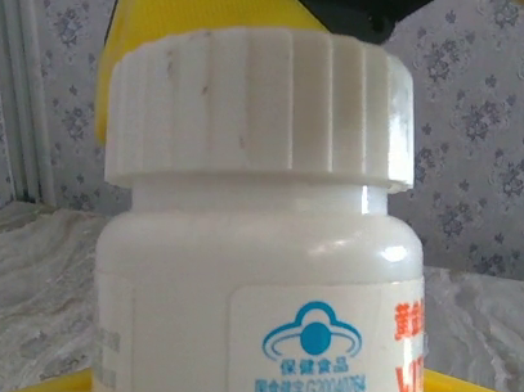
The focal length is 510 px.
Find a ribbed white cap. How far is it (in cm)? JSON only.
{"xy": [305, 104], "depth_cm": 5.1}
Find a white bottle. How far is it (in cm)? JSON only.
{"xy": [256, 377], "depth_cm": 4.9}
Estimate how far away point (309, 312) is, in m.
0.050
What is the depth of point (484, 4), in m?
0.545
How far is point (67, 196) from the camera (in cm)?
75.2
